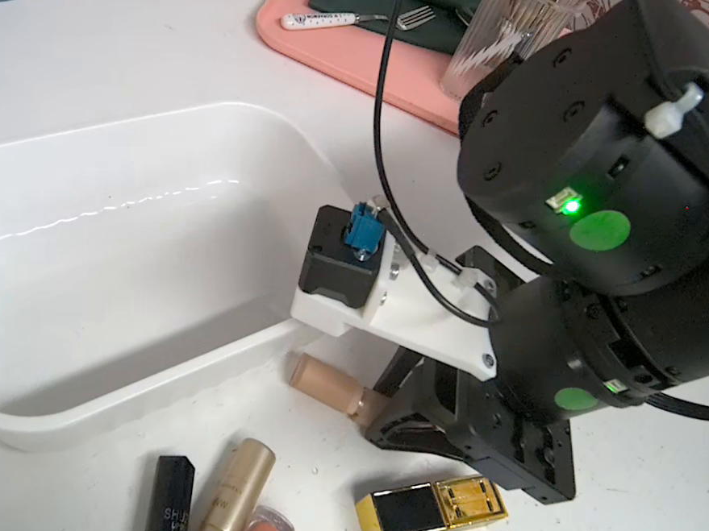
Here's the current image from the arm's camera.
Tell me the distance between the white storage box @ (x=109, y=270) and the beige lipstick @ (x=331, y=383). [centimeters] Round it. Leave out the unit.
15
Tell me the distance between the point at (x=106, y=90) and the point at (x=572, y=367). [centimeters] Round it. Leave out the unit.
38
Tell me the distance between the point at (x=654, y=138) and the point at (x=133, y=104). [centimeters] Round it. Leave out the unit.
38
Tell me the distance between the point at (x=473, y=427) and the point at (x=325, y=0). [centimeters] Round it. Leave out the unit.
49
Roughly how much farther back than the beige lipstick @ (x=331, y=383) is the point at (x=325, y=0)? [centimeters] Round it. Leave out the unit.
28
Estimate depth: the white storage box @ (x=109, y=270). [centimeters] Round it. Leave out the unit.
32
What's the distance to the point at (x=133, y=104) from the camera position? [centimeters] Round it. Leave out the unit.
42
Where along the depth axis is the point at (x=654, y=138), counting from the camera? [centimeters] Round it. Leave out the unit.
15
